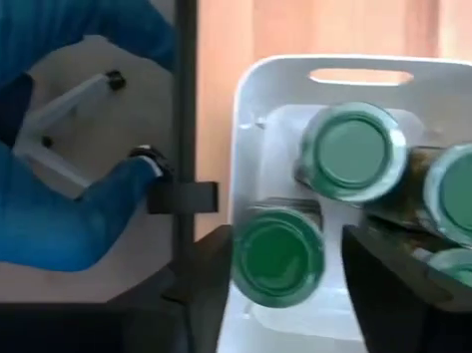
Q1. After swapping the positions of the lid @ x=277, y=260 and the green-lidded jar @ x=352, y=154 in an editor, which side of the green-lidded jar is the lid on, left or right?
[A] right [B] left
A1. [A] right

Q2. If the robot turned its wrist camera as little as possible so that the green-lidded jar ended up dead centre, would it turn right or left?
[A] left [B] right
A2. [B] right

